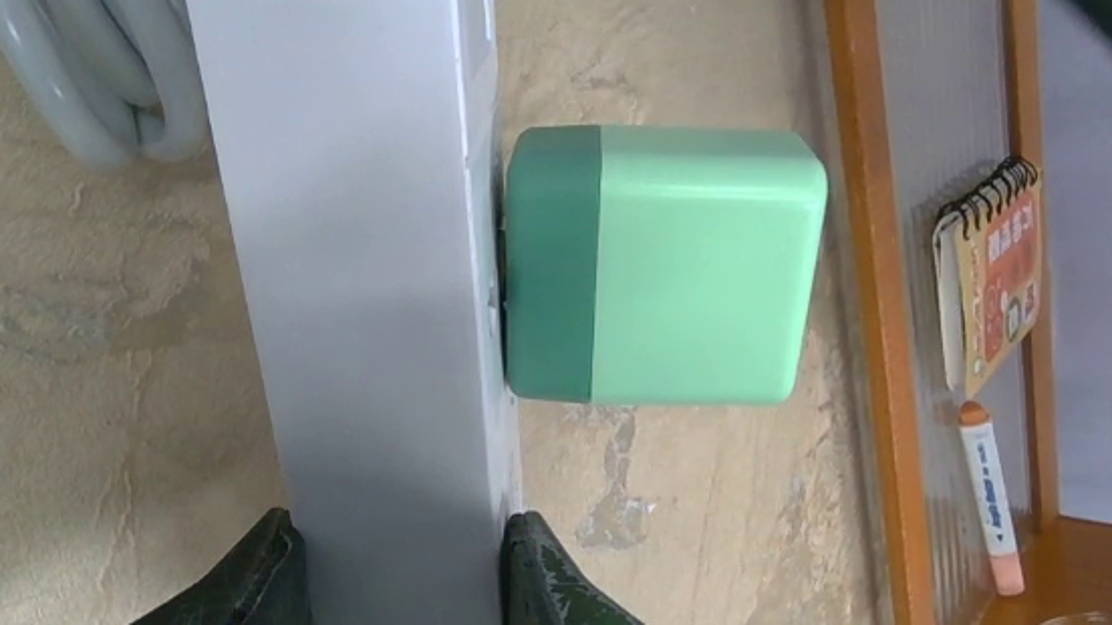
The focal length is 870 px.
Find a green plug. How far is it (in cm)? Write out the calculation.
Location: (663, 218)
Edges: (660, 402), (667, 128)
Size in the image = √((667 - 660)² + (402 - 128)²) = 274 px
Physical size ≈ 4.1 cm
Distance from the camera = focal length × physical size / size in the image = 870 × 4.1 / 274 = 13.0 cm
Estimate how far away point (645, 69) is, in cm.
26.4
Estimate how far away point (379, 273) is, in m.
0.108
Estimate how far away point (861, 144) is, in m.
0.312
